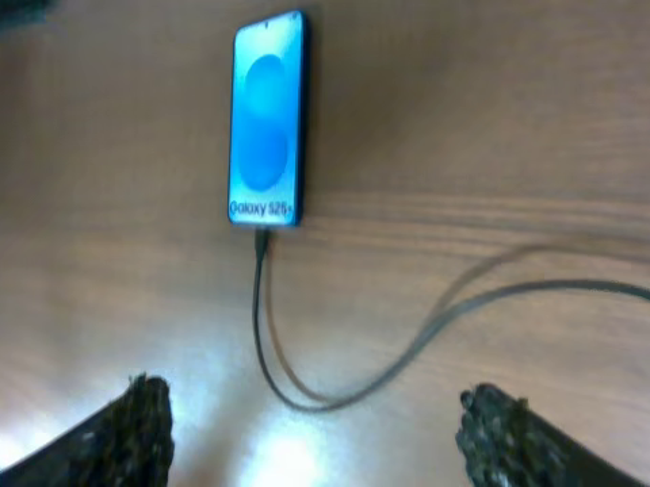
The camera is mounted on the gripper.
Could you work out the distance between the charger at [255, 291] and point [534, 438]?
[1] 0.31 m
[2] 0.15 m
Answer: 1
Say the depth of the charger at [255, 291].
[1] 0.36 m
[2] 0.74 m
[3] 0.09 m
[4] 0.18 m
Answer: 1
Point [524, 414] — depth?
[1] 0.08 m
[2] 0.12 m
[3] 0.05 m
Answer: 1
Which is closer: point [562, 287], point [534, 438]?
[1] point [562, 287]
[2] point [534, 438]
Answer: 2
